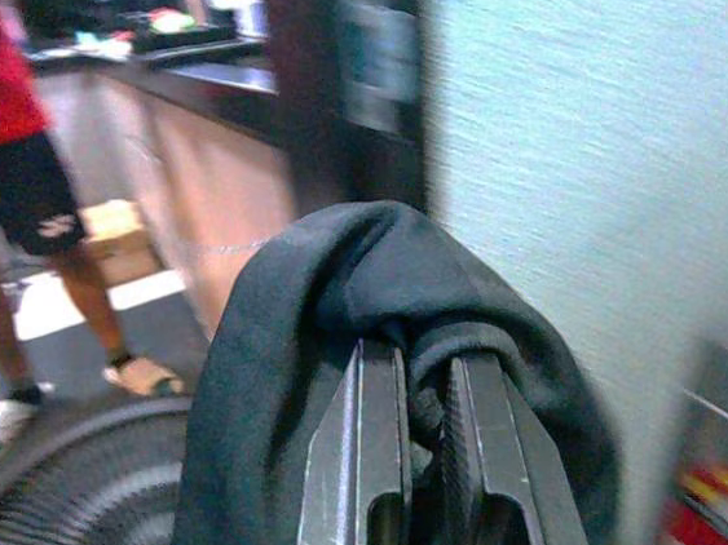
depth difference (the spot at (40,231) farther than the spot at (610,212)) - 31.5 inches.
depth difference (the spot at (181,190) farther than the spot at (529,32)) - 36.1 inches.
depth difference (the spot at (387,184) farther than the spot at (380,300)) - 6.1 inches.
